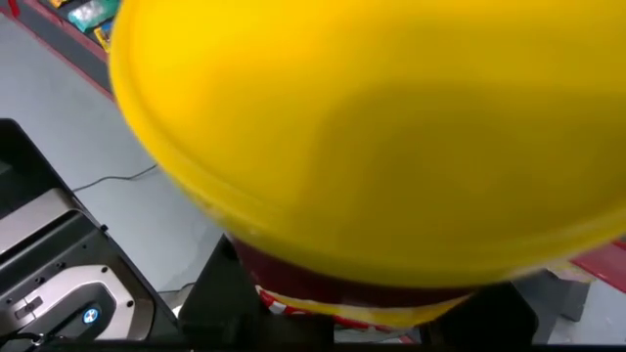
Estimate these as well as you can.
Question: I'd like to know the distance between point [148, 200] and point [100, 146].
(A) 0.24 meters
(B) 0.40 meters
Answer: B

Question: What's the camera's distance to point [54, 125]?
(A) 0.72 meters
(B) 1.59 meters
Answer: B

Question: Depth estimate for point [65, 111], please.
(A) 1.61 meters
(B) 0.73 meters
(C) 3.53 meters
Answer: A

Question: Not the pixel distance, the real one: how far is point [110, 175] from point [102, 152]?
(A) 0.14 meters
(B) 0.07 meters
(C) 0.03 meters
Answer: A

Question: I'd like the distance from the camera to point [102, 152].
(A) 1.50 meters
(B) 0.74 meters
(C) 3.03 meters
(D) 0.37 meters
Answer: A

